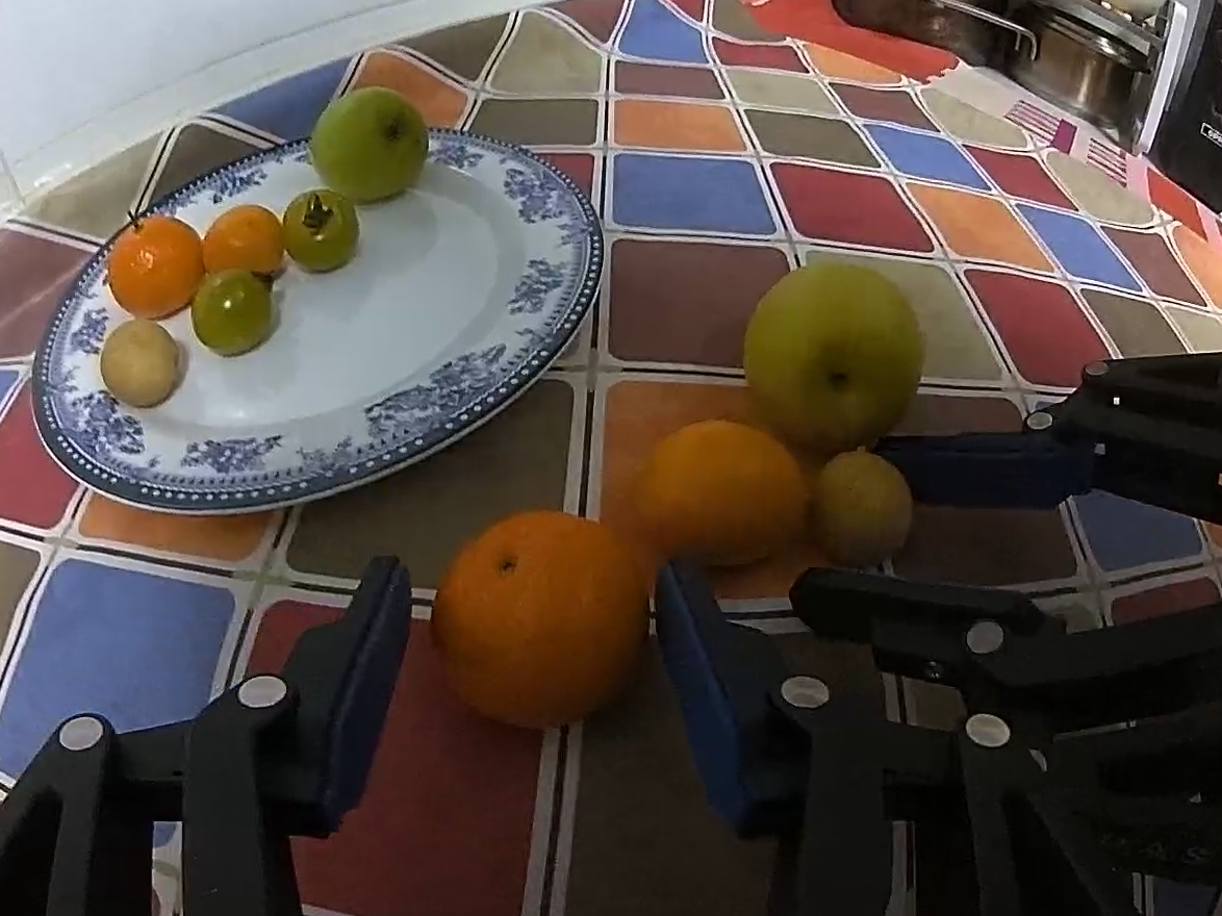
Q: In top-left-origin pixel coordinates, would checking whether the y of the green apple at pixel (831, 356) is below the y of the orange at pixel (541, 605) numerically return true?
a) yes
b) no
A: a
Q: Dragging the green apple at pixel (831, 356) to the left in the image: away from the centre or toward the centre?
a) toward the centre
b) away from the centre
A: a
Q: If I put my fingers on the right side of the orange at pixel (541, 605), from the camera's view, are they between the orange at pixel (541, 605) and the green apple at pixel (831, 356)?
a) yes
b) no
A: a
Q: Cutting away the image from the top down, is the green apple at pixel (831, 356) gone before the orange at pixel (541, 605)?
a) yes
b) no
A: a
